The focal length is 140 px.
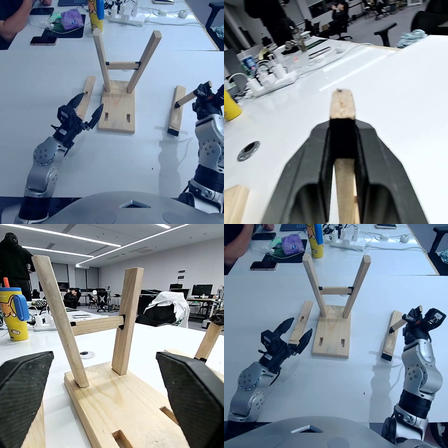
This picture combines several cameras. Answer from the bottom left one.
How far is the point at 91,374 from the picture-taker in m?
0.289

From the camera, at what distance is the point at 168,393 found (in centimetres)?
8.2

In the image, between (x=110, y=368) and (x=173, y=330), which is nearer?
(x=110, y=368)

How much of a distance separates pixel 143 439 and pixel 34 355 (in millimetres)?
161

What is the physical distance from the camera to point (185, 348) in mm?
524

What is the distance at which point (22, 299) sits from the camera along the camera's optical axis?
532mm

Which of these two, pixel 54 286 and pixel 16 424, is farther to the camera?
pixel 54 286

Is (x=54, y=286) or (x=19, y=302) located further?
(x=19, y=302)

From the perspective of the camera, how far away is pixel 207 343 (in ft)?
1.101

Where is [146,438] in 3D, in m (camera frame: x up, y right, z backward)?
(-0.121, 0.041, -0.163)

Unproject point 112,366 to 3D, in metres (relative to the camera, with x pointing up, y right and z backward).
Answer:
(-0.067, 0.000, -0.310)

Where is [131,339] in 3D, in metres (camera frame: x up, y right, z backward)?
(-0.008, 0.038, -0.289)

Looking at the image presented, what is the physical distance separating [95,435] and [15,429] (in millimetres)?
137

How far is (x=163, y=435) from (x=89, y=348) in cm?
37.2

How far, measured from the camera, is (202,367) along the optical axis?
2.62 inches

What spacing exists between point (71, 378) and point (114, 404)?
0.108m

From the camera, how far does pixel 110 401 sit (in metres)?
0.218

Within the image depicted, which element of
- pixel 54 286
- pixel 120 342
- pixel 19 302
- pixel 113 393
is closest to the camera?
pixel 54 286

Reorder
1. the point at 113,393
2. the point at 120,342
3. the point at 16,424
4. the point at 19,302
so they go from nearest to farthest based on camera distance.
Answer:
the point at 16,424 → the point at 113,393 → the point at 120,342 → the point at 19,302

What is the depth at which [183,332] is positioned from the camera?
28.95 inches

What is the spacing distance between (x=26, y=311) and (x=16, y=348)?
15.2cm

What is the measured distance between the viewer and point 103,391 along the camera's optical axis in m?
0.239
